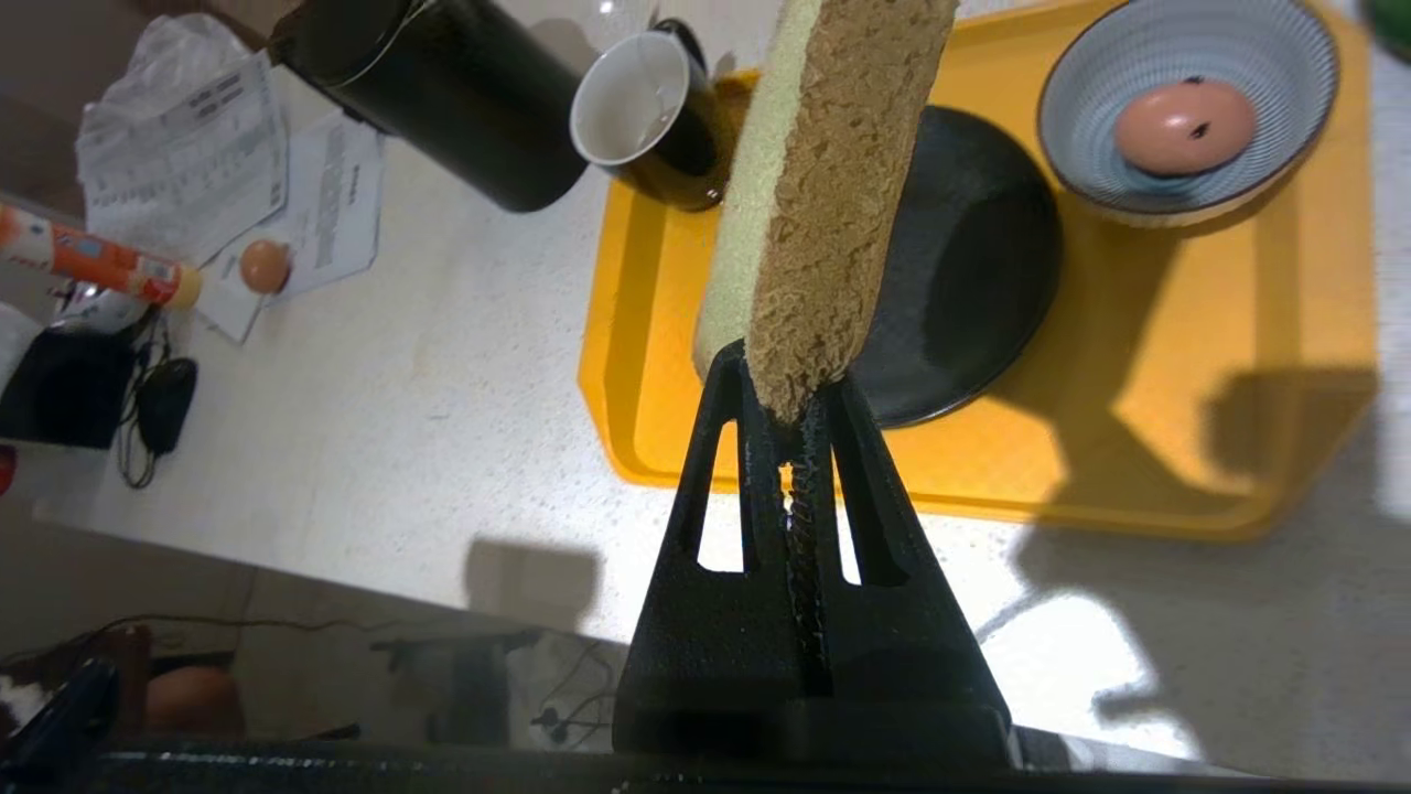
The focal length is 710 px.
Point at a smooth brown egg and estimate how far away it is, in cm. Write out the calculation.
Position in the image: (1187, 122)
Edge pixels: (1173, 84), (1198, 172)
Size in the image = √((1198 − 1173)² + (172 − 84)²) = 91 px
Real size ≈ 4.4 cm
Depth = focal length × real size ÷ size in the image = 710 × 4.4 ÷ 91 = 34.3 cm
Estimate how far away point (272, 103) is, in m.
0.868
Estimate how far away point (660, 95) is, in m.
0.493
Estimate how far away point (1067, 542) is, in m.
0.365
